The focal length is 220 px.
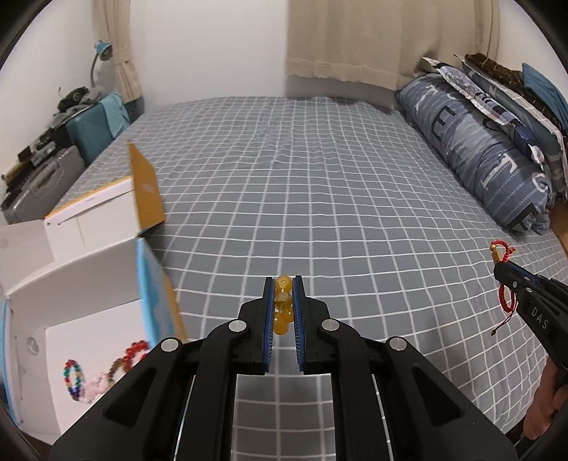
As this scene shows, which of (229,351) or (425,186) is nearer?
(229,351)

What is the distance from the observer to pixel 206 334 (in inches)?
10.06

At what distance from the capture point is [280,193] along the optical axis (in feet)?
1.586

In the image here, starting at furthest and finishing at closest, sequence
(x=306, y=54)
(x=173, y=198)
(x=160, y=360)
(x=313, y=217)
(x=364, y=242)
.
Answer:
(x=306, y=54)
(x=173, y=198)
(x=313, y=217)
(x=364, y=242)
(x=160, y=360)

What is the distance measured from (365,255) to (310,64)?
2.852 feet

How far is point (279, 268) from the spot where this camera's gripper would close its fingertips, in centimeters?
20.7

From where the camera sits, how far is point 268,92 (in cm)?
94.2

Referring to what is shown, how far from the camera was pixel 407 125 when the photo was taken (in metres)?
0.828

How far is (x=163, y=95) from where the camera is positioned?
91.3 centimetres

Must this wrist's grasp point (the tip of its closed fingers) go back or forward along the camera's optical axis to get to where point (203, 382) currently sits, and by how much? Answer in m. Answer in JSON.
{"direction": "back", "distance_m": 0.085}

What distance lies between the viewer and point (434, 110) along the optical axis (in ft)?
2.019

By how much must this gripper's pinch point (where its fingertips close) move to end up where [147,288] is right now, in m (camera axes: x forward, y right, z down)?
(0.049, -0.132, 0.019)

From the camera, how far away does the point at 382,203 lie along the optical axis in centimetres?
47.0

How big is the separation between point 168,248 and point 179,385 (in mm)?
352

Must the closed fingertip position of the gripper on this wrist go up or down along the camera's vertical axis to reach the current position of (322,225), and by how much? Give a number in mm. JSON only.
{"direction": "up", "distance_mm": 48}

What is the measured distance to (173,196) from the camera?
475mm

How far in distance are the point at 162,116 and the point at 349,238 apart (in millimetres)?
1052

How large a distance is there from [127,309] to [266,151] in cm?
56.3

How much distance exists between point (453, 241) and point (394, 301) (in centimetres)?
23.8

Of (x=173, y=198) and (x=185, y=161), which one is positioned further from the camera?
(x=185, y=161)

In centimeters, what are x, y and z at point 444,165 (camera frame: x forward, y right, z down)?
(65.3, 63.7, -26.7)

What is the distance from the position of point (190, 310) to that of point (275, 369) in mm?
143

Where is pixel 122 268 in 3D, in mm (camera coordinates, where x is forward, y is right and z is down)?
(226, -208, 46)

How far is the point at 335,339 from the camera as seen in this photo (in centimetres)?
6.5

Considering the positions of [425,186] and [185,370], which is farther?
[425,186]

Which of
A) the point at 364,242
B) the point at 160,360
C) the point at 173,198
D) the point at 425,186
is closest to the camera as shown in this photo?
the point at 160,360

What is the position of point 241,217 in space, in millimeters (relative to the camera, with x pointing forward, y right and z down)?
(422, -80, -30)
